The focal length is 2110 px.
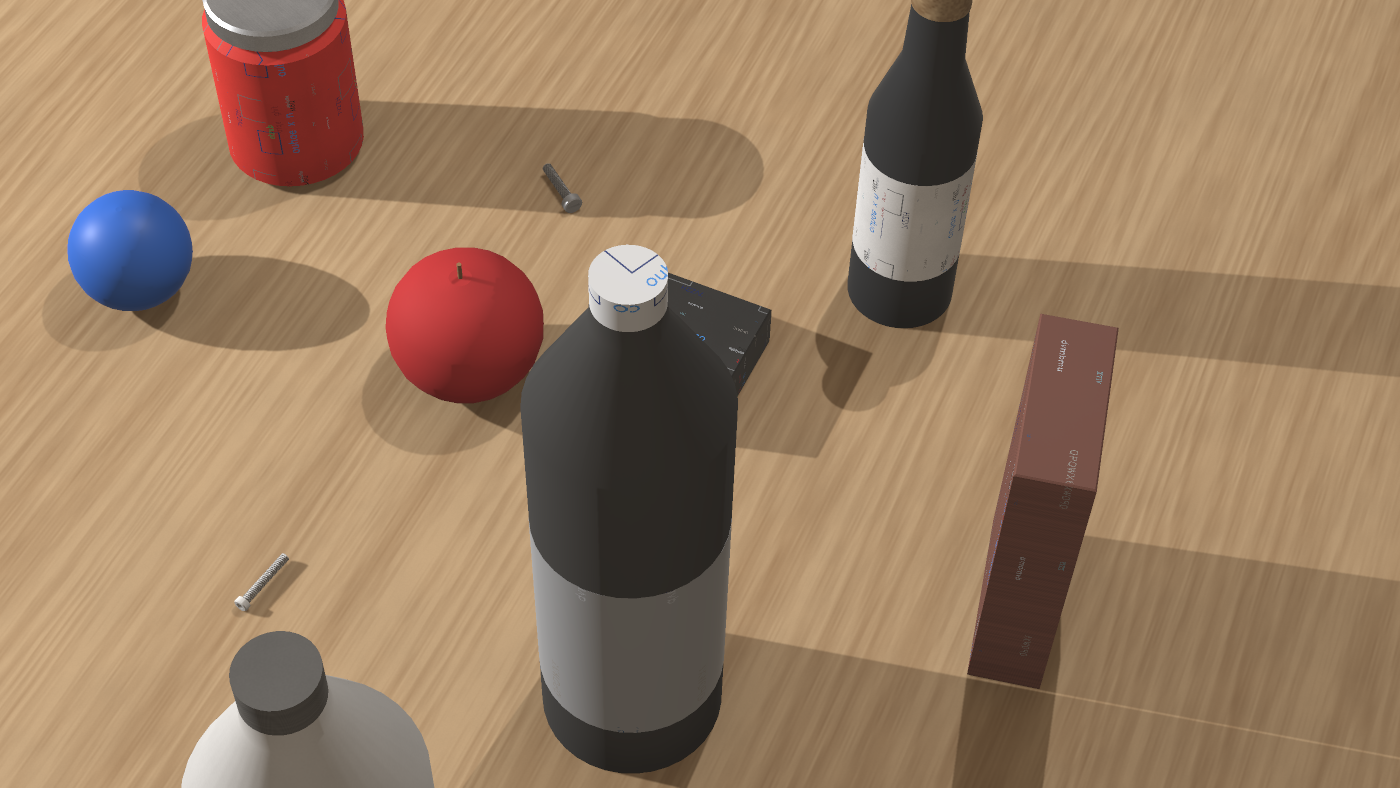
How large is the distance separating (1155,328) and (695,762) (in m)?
0.378

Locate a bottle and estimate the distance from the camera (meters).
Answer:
(630, 521), 0.842 meters

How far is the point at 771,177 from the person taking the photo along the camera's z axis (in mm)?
1254

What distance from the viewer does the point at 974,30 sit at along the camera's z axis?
1337 millimetres

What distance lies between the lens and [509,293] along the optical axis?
43.33 inches

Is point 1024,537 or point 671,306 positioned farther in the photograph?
point 671,306

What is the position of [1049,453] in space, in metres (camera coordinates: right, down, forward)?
(0.153, 0.026, 0.920)

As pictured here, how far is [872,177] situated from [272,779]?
1.738ft

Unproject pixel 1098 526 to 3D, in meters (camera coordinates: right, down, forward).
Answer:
(0.208, 0.069, 1.103)

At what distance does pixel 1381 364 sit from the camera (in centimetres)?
117.5

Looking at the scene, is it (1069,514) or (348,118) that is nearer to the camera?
(1069,514)

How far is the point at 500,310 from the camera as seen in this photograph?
1.094m

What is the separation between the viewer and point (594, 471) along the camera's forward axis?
0.824 metres

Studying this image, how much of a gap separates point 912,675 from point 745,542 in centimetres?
11.3

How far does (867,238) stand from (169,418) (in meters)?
0.389

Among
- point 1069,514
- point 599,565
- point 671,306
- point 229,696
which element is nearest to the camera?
point 599,565

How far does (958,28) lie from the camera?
103.2 cm

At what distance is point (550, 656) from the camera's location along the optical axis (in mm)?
960

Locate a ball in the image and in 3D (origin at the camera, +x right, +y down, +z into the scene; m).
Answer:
[130, 250], at (-0.305, -0.077, 1.131)
